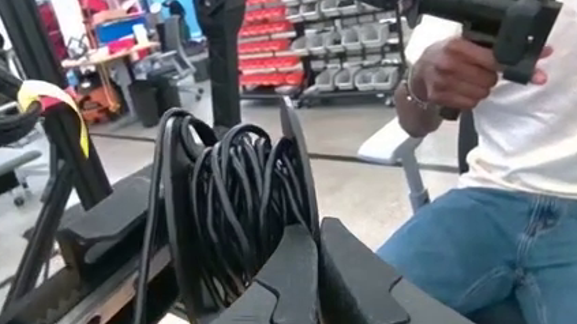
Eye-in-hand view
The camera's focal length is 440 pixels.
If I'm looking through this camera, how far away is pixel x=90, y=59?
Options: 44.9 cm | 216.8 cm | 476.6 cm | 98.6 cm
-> 476.6 cm
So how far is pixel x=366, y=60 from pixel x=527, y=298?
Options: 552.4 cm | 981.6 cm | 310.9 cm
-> 310.9 cm
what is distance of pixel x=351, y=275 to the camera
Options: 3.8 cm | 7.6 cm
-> 7.6 cm
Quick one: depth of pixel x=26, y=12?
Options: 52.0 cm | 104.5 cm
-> 52.0 cm
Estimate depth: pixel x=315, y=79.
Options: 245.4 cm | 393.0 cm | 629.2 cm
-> 393.0 cm
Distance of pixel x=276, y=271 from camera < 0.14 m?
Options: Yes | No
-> Yes
